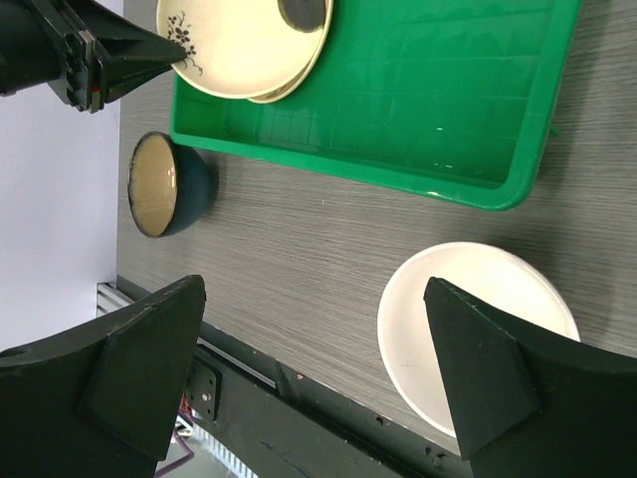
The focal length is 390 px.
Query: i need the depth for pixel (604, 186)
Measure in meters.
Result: 0.223 meters
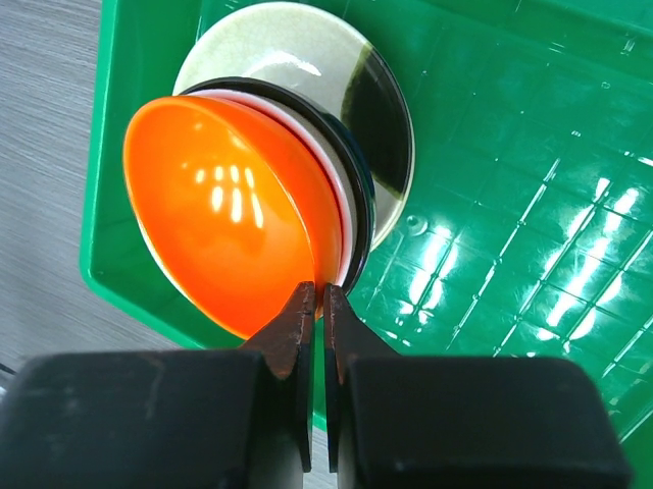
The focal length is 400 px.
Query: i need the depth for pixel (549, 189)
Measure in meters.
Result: 0.210 meters
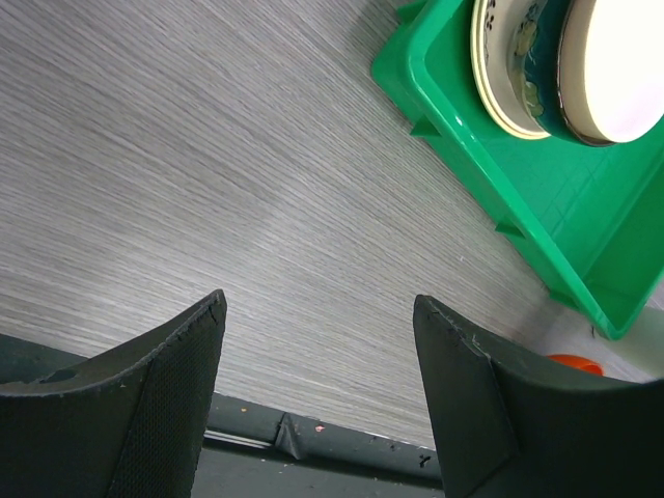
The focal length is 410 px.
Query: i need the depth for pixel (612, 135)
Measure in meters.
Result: 0.245 meters
